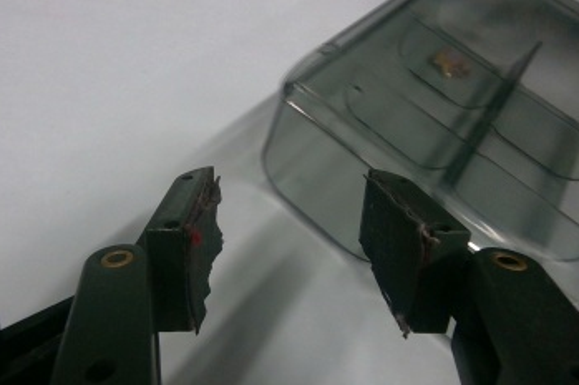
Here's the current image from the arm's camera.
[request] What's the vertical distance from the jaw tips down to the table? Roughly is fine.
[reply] About 25mm
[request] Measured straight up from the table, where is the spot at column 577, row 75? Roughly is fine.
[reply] About 21mm
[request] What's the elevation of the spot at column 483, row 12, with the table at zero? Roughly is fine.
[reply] About 24mm
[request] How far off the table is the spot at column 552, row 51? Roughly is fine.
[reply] About 25mm
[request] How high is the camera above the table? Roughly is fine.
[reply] About 121mm
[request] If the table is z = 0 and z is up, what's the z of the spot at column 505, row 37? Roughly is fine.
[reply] About 18mm
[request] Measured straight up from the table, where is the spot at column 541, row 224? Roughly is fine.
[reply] About 0mm
